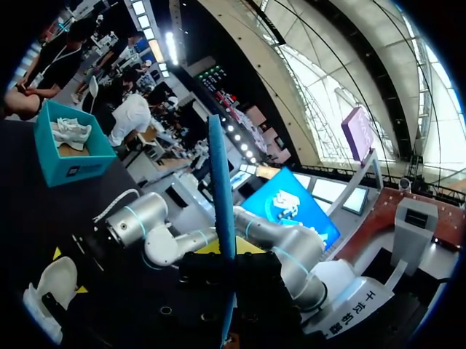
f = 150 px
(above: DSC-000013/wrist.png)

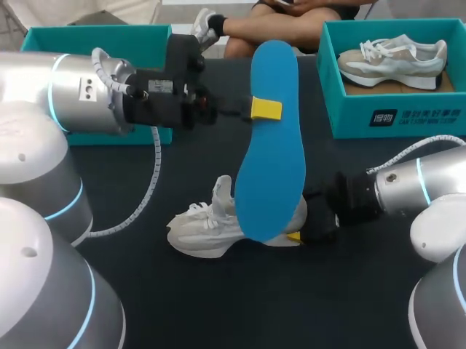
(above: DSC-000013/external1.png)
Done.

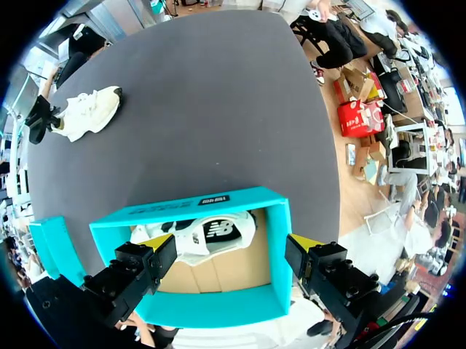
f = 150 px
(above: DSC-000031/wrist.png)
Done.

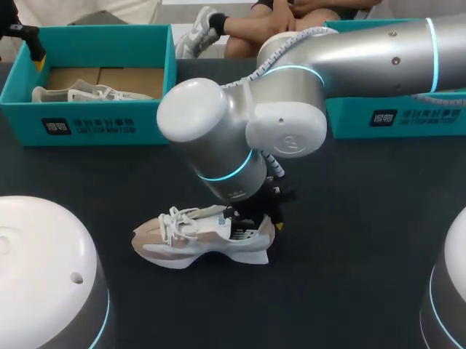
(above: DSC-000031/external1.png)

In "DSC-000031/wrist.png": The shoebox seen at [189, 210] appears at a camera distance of 0.2 m.
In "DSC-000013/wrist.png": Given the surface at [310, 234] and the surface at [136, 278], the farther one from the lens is the surface at [136, 278].
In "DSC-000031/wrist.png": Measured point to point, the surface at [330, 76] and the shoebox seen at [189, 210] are 1.7 m apart.
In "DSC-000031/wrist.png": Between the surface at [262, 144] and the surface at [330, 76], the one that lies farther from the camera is the surface at [330, 76].
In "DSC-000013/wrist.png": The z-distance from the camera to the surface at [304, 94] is 4.9 m.
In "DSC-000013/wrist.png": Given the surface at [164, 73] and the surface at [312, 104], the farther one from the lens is the surface at [164, 73].
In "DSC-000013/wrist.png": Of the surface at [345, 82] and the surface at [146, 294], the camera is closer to the surface at [146, 294].
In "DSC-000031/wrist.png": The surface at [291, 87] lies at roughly 0.3 m from the camera.
